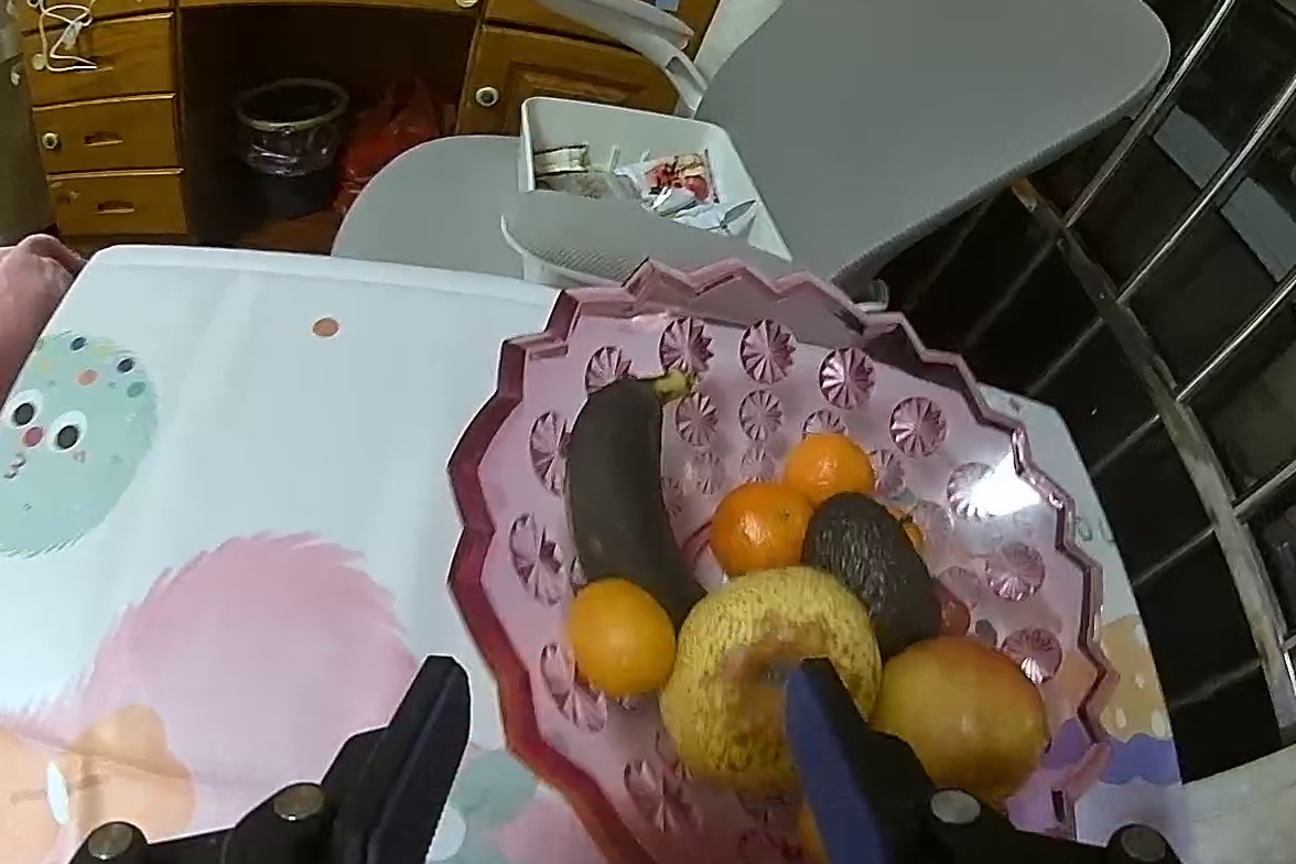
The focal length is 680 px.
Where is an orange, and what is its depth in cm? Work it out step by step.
Location: (619, 632)
Endpoints: (610, 579), (632, 695)
Size in pixels = sqrt((632 - 610)**2 + (695 - 579)**2) = 118 px
True size ~ 3.4 cm
Depth = focal length * true size / size in pixels = 680 * 3.4 / 118 = 19.6 cm
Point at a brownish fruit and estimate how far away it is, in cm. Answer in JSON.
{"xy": [956, 697], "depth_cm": 17.8}
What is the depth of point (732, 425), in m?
0.296
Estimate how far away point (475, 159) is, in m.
0.712
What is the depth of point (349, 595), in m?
0.229
